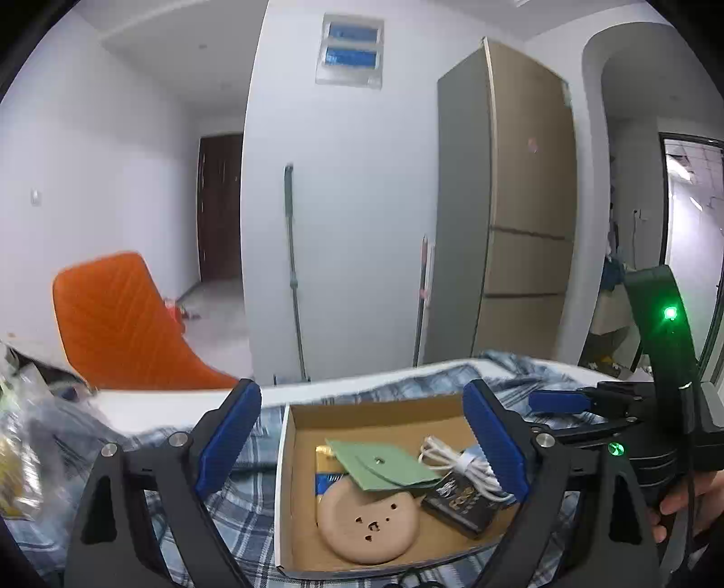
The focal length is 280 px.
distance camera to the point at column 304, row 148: 111.1 cm
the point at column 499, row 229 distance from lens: 89.1 cm
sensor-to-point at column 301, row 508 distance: 19.3 cm
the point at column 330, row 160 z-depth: 115.4 cm
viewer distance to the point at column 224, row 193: 330.3 cm
